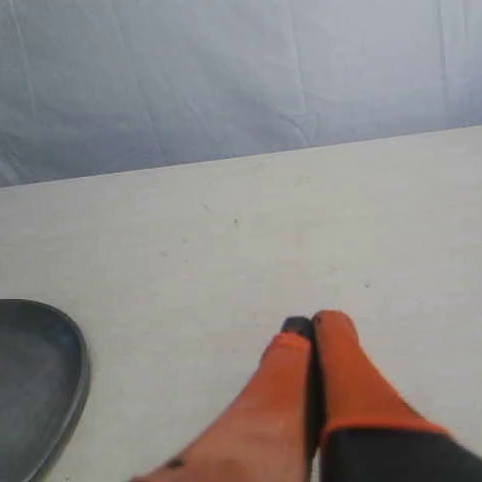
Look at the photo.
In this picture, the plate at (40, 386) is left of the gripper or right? Left.
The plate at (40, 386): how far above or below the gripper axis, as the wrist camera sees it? Down: 15.5 cm.
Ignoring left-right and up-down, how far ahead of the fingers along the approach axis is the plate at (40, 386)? 18.7 cm.
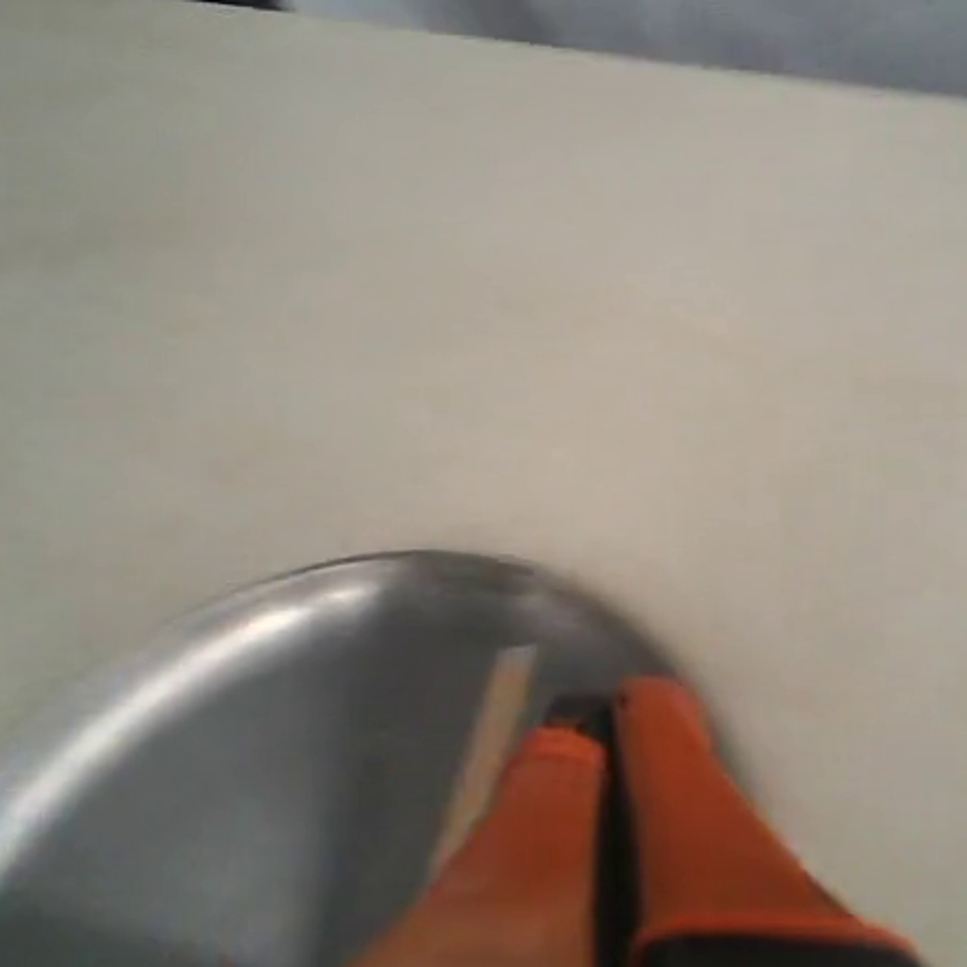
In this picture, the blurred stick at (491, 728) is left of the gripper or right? Left.
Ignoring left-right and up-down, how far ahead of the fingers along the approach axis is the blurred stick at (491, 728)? 20.4 cm.
